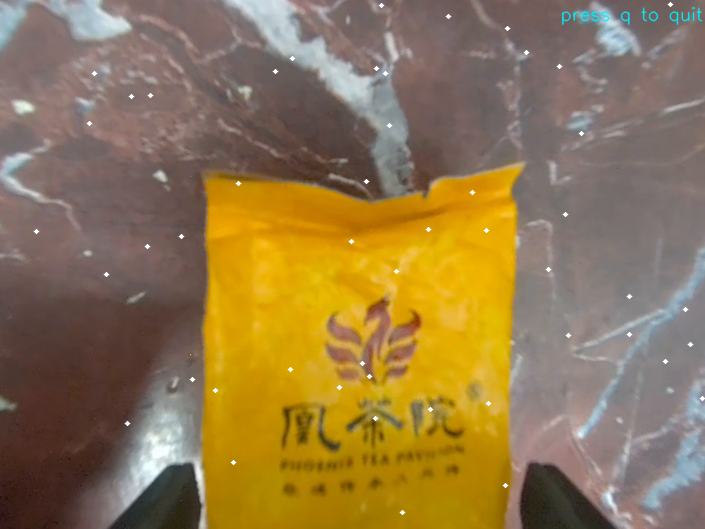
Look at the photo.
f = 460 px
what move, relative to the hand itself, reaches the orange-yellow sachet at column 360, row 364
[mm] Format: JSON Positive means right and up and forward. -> {"right_mm": 0, "up_mm": 37, "forward_mm": -6}
